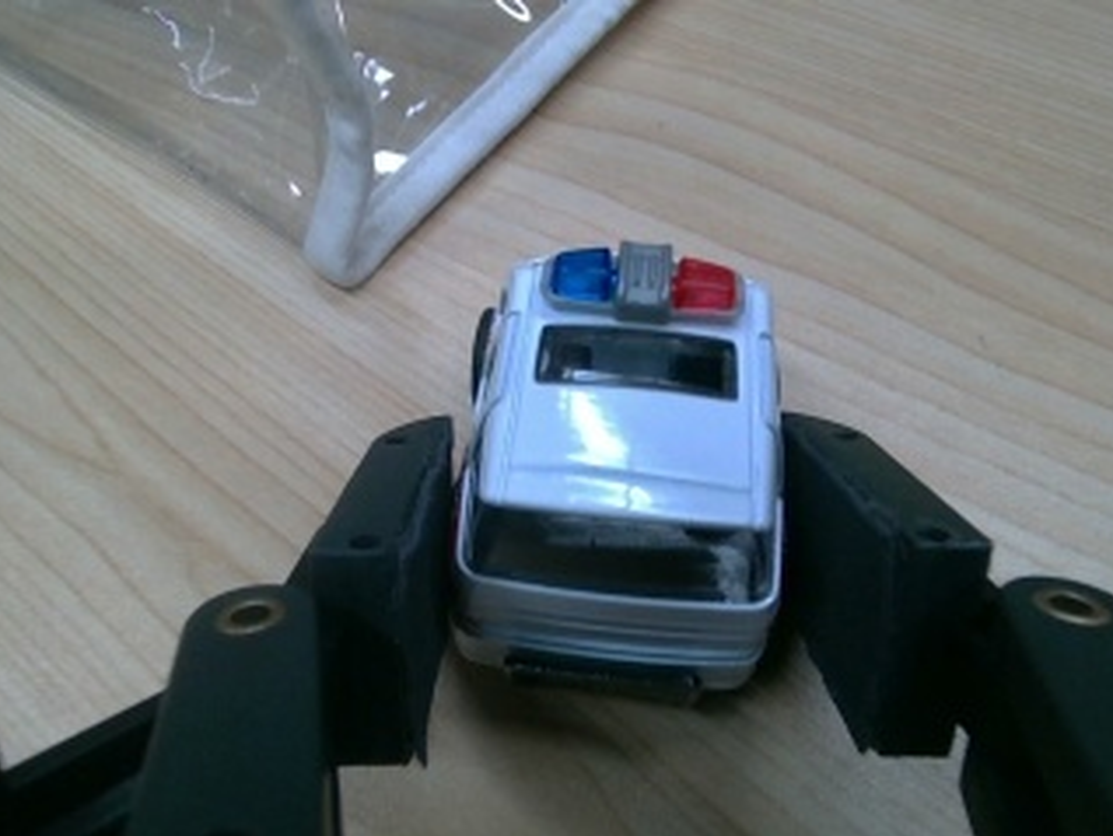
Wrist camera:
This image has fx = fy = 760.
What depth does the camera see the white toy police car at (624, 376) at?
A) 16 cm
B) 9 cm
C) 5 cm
B)
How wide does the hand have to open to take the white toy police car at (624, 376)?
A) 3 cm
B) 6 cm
A)
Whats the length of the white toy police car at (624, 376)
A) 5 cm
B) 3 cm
A)
